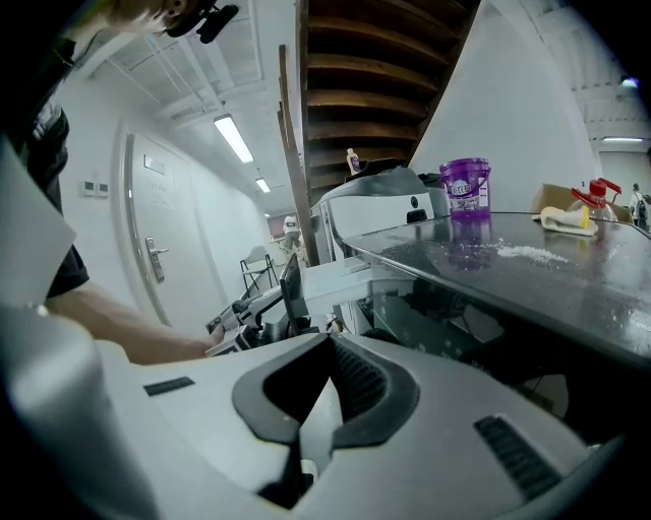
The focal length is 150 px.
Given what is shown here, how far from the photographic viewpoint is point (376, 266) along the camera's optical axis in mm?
202

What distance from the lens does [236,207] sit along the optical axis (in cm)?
281.8

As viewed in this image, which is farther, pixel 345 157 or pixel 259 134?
pixel 259 134

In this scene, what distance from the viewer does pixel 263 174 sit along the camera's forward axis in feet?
11.332

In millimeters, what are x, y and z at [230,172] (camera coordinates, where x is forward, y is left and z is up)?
(2687, 2054, 1854)

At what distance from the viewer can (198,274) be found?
1335 mm

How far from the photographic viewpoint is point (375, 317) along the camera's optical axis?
0.229 m

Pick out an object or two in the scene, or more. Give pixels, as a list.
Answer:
- pulled-out drawer (341, 280)
- purple tub (465, 187)

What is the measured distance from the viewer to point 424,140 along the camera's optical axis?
3.919 ft

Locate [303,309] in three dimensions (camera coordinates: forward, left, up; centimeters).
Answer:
(21.7, 3.5, -7.3)

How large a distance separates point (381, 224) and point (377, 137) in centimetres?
119.8

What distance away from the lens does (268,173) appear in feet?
11.291

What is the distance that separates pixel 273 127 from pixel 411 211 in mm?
2539

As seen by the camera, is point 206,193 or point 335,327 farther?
point 206,193

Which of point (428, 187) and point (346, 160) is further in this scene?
point (346, 160)

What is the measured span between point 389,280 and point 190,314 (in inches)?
63.98

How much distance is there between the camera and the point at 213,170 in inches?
76.23

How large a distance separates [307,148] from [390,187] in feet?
3.227
